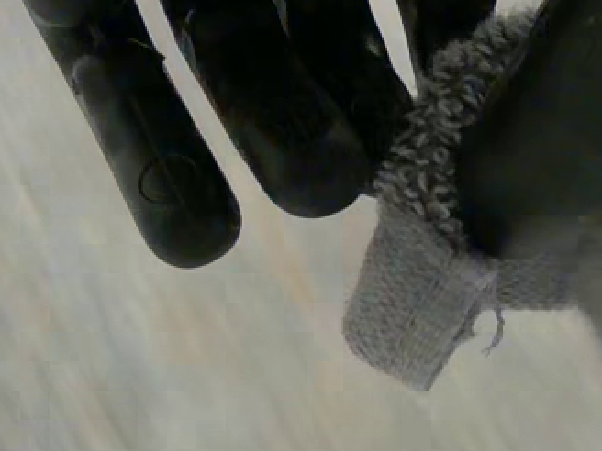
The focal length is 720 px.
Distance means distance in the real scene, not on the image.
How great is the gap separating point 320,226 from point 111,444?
22.8cm

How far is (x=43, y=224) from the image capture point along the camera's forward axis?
581 mm

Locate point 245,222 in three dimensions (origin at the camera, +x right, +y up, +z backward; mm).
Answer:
(-42, 2, -575)

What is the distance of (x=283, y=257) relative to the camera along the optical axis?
57.0 cm

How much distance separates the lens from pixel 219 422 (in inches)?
21.94

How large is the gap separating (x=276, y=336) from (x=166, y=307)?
87mm

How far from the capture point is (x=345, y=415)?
1.816 feet

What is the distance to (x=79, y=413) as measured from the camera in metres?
0.56

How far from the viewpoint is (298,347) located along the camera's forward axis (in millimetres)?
561

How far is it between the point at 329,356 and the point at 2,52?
0.35 metres

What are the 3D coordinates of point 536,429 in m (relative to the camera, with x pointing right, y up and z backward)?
(0.185, -0.161, -0.543)

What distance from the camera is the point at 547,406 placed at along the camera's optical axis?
544 millimetres

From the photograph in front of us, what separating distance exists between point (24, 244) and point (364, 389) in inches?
11.08

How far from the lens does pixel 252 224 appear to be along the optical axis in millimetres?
574

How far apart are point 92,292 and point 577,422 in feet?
1.28

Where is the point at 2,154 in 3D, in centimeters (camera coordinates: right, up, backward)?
(-22.5, 5.3, -58.8)

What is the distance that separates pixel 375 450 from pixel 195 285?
18.9 cm

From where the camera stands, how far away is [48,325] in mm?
573
